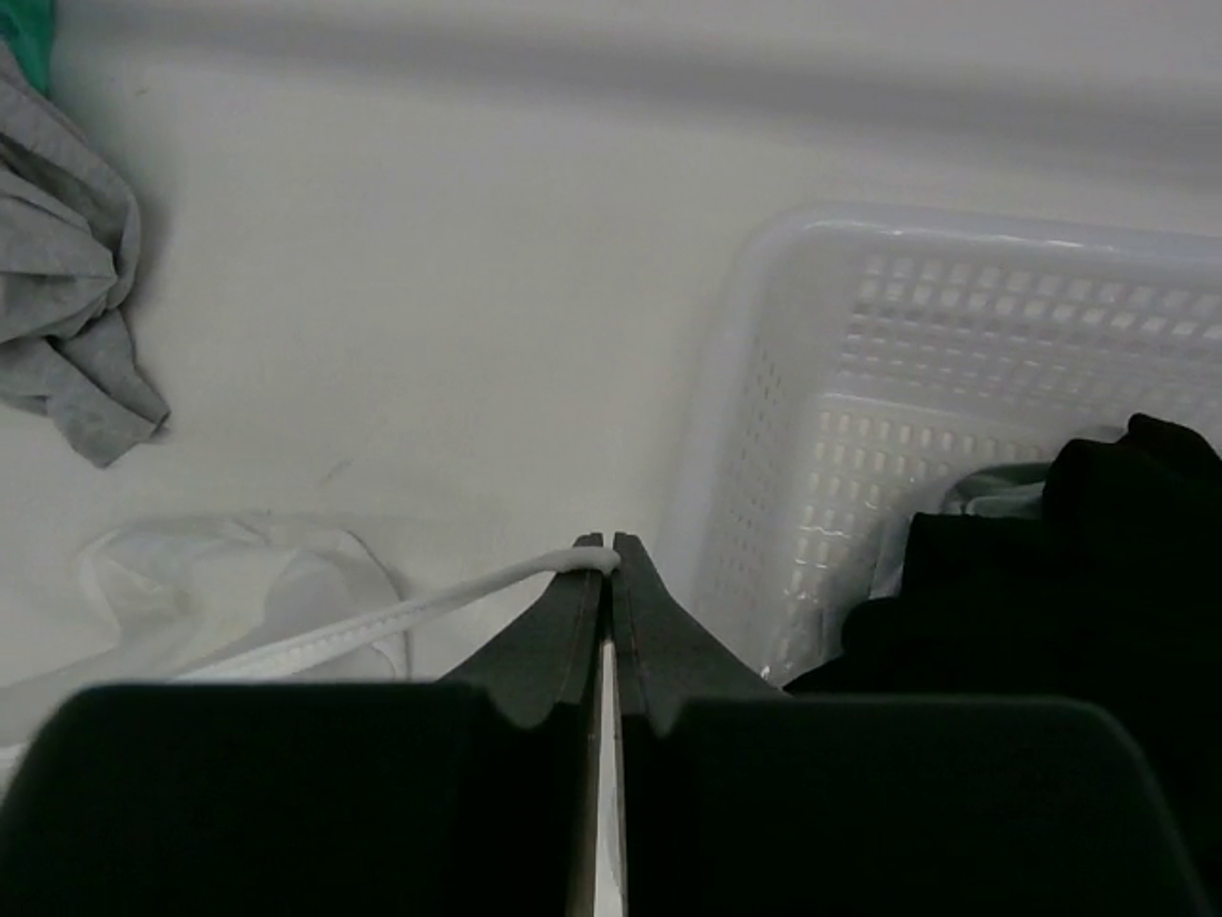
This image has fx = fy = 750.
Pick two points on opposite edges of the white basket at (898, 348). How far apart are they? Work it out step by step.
Actual size ≈ 20.2 cm
Edges: (667, 515), (1169, 235)
Size in the image = sqrt((1169 - 667)^2 + (515 - 235)^2) = 575 px
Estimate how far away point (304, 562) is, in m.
0.378
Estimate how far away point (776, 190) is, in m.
0.405
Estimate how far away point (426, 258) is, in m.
0.430
